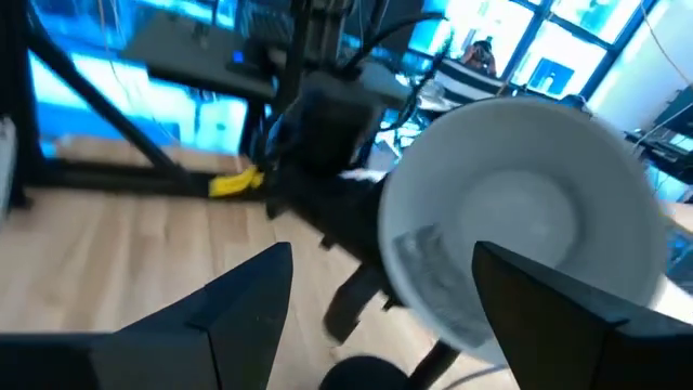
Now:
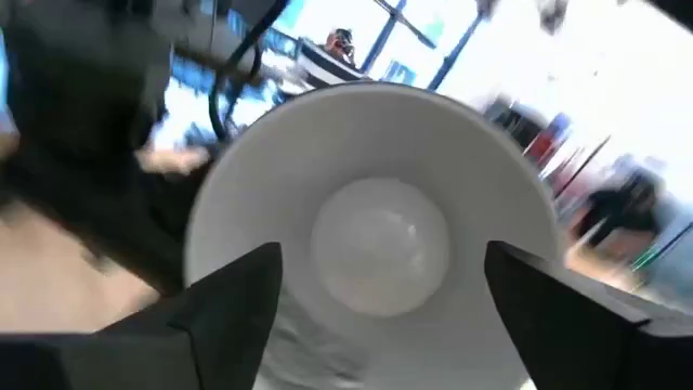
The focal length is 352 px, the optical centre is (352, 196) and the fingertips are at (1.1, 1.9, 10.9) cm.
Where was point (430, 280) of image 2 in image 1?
[558, 248]
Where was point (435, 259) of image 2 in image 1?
[563, 232]
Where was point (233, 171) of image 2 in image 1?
[406, 171]
